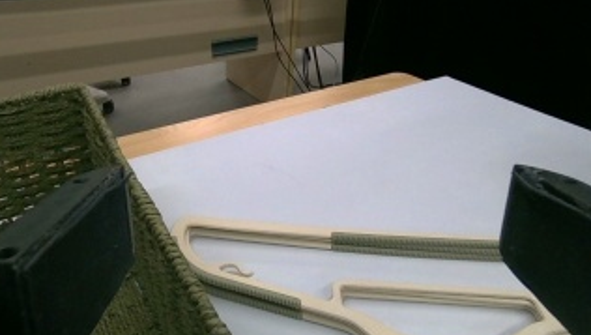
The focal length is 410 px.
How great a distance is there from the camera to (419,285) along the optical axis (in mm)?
320

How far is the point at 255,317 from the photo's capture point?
0.290 m

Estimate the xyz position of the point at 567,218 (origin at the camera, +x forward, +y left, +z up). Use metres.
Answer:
(0.078, -0.050, -0.009)

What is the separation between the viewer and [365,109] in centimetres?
60.3

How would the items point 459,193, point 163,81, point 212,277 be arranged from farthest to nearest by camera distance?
point 163,81, point 459,193, point 212,277

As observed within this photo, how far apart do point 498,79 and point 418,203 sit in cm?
92.8

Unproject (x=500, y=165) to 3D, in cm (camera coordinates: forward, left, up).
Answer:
(49.5, -24.2, 0.3)

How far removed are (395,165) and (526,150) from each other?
184mm

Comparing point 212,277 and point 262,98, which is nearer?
point 212,277

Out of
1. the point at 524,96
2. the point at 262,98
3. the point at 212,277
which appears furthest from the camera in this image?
the point at 262,98

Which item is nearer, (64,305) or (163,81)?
(64,305)

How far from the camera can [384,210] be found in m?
0.406

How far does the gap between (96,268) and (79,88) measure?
0.956ft

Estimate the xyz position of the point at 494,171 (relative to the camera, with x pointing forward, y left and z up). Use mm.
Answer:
(483, -230, -4)

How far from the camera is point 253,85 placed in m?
2.057

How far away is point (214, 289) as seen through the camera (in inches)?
11.99

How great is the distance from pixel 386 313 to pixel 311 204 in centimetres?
13.3

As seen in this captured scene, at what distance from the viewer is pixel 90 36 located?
1.285 meters

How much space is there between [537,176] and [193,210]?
33.3cm

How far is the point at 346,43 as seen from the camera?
1645 mm

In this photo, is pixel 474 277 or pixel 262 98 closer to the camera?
pixel 474 277

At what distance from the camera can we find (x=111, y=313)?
0.906ft

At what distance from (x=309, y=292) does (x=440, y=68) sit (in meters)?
1.208
